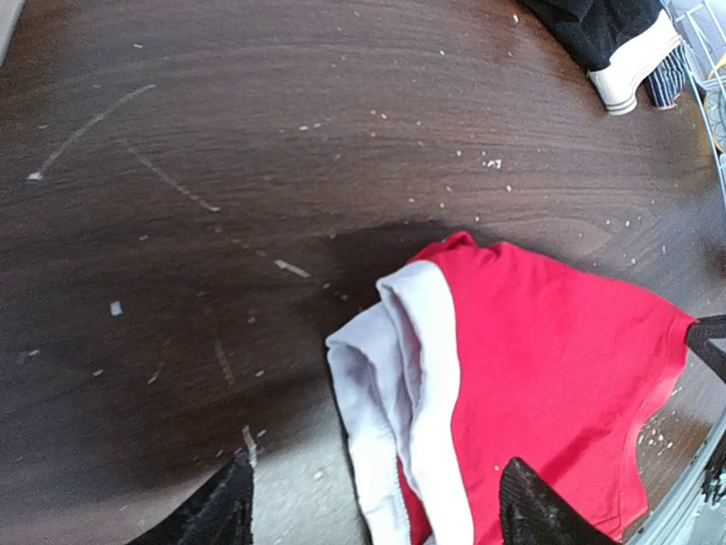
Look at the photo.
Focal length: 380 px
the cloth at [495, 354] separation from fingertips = 8 centimetres.
